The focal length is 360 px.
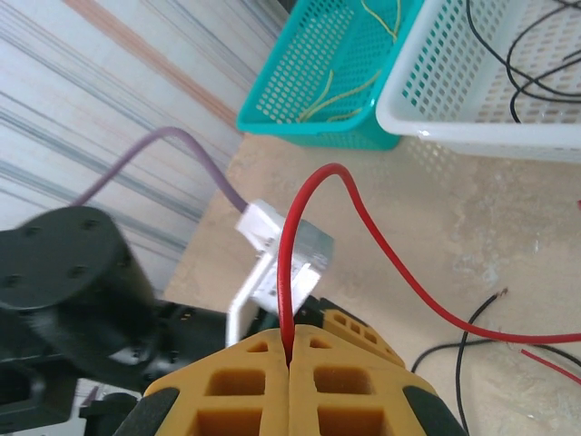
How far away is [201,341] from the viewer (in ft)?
0.67

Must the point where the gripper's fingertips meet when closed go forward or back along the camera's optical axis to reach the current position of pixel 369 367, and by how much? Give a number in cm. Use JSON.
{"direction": "back", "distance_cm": 2.3}

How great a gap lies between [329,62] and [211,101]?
0.28 meters

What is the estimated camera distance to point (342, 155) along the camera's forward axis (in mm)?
516

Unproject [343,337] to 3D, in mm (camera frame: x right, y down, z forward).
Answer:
(37, 81, 237)

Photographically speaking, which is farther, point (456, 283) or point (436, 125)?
point (456, 283)

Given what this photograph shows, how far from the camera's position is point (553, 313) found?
0.910ft

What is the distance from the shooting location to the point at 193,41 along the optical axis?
2.340 feet

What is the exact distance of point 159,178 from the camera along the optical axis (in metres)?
0.72

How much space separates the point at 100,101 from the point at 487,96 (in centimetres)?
60.9

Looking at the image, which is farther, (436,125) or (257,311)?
(436,125)

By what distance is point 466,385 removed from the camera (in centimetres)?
29.6

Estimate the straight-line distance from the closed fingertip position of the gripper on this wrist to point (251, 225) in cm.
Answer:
11.7

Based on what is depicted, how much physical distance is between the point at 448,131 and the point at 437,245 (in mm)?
128

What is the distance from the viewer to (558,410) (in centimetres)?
25.3

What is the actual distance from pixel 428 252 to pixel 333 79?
0.36 m

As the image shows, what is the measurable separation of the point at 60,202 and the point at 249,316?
0.58 meters

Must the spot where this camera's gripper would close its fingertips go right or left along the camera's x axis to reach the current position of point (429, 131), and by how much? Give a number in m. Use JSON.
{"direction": "right", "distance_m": 0.118}

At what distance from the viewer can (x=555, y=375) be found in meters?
0.26

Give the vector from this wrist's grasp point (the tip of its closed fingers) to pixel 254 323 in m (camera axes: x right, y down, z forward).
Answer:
(-0.019, 0.025, 0.103)

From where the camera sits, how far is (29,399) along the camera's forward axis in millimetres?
187

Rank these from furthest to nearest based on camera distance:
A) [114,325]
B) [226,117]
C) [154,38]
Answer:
[226,117] → [154,38] → [114,325]

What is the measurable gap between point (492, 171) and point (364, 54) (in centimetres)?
31.6

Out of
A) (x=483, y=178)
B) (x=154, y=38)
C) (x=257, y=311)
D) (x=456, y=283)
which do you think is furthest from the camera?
(x=154, y=38)

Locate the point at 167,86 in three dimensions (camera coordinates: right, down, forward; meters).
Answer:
(-0.237, -0.253, 0.699)

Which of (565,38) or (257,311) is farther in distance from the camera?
(565,38)

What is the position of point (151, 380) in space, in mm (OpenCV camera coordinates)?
(-77, 92, 199)
